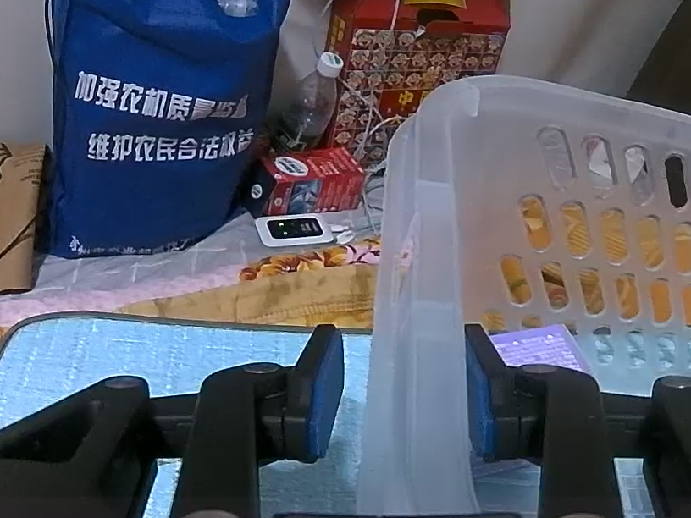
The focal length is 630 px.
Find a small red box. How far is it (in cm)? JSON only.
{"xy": [302, 182], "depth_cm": 80.6}
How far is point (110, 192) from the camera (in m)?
0.631
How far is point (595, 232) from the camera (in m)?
0.215
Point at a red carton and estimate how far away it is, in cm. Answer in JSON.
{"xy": [448, 33], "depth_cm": 85.3}
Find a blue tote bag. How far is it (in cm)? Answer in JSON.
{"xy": [162, 83], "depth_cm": 59.0}
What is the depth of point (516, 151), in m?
0.199
